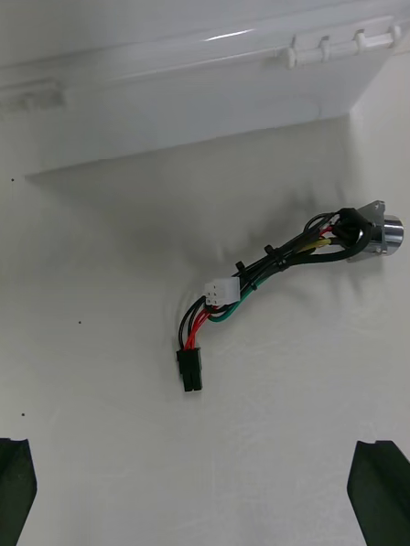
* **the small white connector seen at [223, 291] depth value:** 20.1 centimeters
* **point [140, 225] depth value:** 24.3 centimeters
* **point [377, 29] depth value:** 15.5 centimeters
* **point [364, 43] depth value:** 15.4 centimeters
